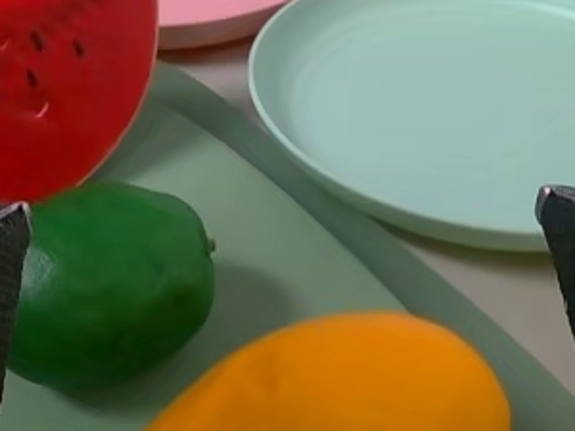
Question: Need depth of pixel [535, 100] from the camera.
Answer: 28.3 cm

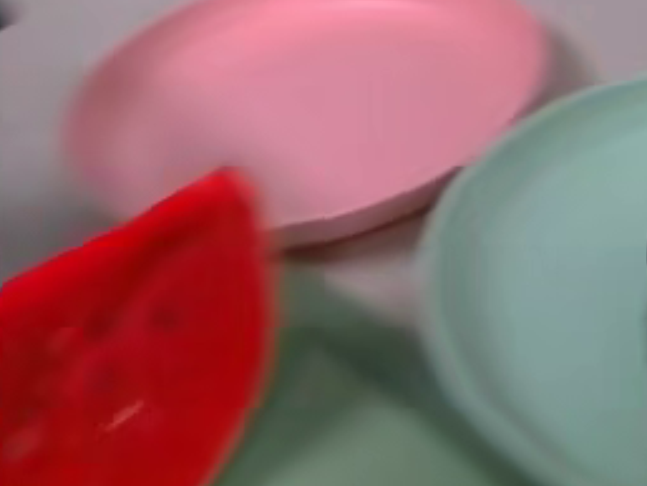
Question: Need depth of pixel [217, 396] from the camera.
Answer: 24.6 cm

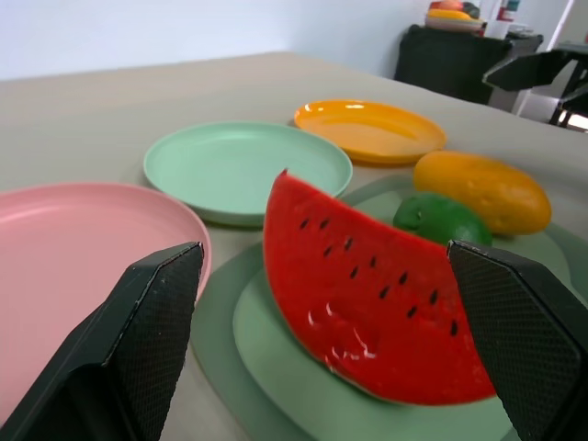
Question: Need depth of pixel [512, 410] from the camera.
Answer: 7.2 cm

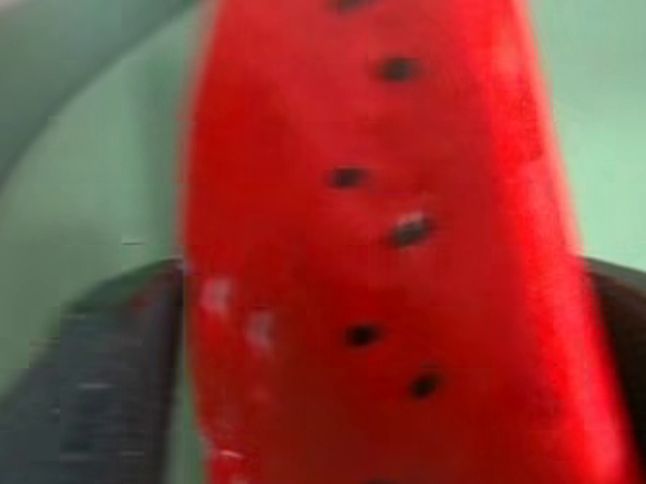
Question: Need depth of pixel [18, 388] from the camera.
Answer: 7.1 cm

